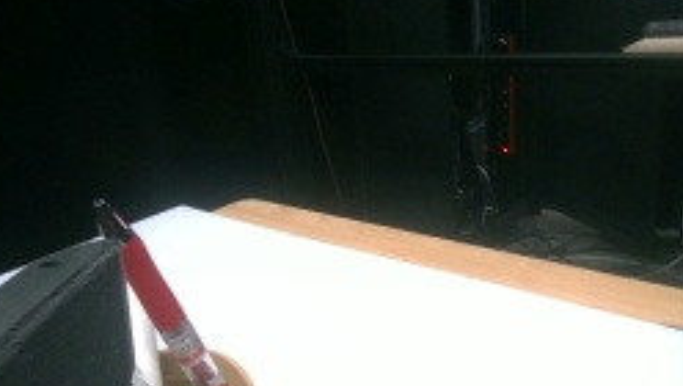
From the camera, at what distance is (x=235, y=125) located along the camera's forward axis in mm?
1648

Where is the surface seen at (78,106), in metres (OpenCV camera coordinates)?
(-0.579, -0.190, 1.331)

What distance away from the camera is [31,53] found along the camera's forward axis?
1248mm

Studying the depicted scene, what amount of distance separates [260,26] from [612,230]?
123.3cm

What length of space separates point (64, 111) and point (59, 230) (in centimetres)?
26.0

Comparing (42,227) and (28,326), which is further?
(42,227)

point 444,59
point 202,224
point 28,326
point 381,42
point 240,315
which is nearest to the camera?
point 28,326

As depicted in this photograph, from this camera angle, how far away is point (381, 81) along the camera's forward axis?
1576mm

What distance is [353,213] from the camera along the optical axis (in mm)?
1658

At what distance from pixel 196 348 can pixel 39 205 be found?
1220 mm

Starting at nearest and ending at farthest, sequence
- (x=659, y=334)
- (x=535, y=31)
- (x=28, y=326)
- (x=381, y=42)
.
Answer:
1. (x=28, y=326)
2. (x=659, y=334)
3. (x=381, y=42)
4. (x=535, y=31)

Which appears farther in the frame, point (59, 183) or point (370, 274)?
point (59, 183)

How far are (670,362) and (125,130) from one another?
1300mm

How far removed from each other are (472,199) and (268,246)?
4.931 feet

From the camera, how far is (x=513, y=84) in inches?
81.87

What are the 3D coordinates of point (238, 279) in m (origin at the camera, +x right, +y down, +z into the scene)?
(-0.092, 0.078, 0.530)

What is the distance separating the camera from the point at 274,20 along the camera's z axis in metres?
1.565

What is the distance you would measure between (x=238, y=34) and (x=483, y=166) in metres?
0.914

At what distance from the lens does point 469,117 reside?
2.033 metres

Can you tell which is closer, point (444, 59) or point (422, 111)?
point (444, 59)

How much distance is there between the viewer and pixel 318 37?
155.6cm

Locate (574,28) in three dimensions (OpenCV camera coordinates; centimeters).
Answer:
(73.5, -51.6, 190.4)

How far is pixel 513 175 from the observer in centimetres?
216.3
